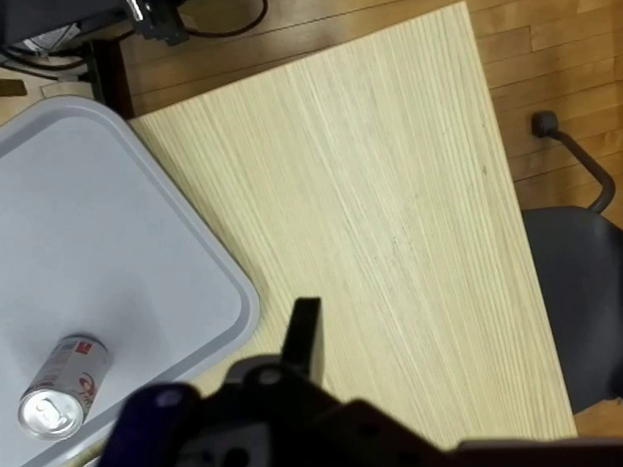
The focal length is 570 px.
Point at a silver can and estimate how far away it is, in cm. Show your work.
Location: (72, 375)
Opposite edges: (37, 437), (92, 339)
Apparent size = √((92 − 37)² + (437 − 339)²) = 112 px
True size ≈ 10.5 cm
Distance from the camera = focal length × true size ÷ apparent size = 570 × 10.5 ÷ 112 = 53.4 cm
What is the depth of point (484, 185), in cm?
63.9
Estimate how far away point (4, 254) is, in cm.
55.7
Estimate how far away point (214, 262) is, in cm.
60.1
